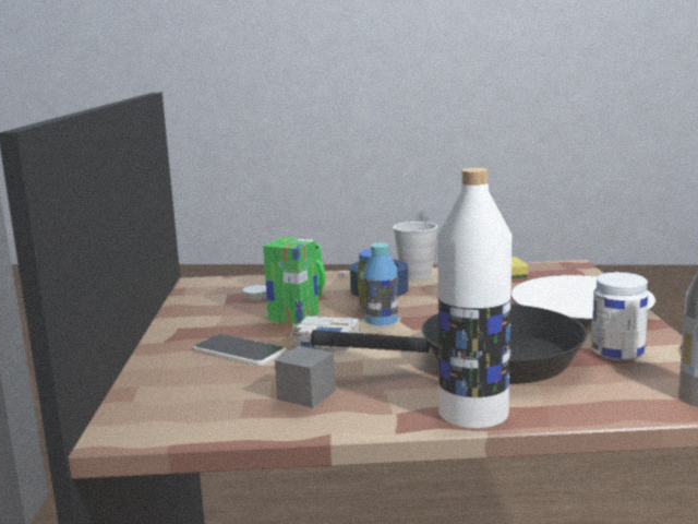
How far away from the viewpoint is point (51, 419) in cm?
90.4

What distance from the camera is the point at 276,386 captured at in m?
1.053

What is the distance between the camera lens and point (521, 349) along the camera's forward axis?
118.5cm

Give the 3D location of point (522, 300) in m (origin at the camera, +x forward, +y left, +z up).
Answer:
(1.370, -0.305, -0.068)

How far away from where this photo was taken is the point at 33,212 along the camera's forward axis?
852 millimetres

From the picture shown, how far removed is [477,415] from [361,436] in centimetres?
14.3

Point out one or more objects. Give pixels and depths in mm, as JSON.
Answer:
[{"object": "cup", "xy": [417, 247], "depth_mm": 1542}, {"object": "bottle", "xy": [473, 308], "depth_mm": 920}, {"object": "jar", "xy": [620, 316], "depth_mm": 1119}, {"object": "phone", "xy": [240, 349], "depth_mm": 1217}]

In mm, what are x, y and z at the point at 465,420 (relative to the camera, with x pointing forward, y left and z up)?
(961, -143, -195)

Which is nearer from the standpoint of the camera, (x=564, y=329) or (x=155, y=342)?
(x=564, y=329)

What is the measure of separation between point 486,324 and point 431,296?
1.773 feet

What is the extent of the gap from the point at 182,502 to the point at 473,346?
89.3 cm

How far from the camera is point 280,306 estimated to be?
4.427 ft

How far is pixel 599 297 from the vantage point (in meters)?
1.135

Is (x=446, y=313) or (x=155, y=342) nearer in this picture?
(x=446, y=313)

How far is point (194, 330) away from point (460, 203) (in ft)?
1.980

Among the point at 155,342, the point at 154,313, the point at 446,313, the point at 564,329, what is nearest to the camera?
the point at 446,313

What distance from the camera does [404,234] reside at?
5.052ft

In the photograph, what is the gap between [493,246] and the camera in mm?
902
